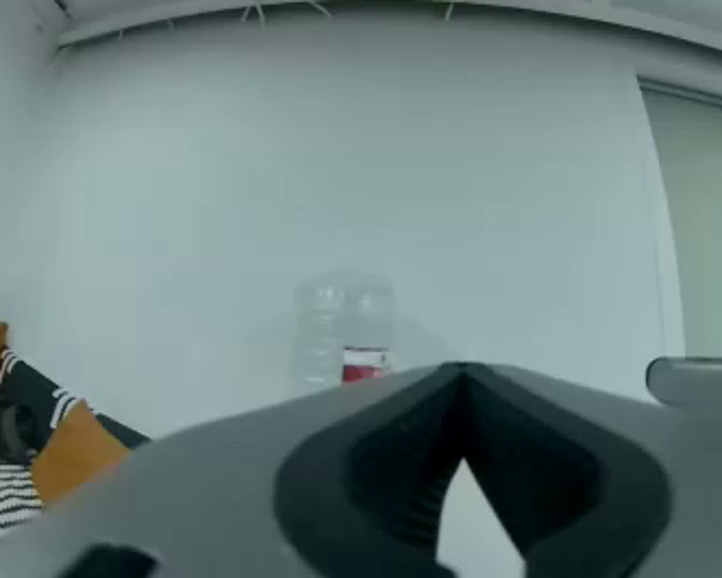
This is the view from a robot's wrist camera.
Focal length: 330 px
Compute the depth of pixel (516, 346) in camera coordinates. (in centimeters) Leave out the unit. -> 97.5
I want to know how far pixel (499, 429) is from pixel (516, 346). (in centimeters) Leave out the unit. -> 100.2
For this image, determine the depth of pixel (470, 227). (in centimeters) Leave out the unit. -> 105.7
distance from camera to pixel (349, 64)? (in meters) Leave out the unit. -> 1.286
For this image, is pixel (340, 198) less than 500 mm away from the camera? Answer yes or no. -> no
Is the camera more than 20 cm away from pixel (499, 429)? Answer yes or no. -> no
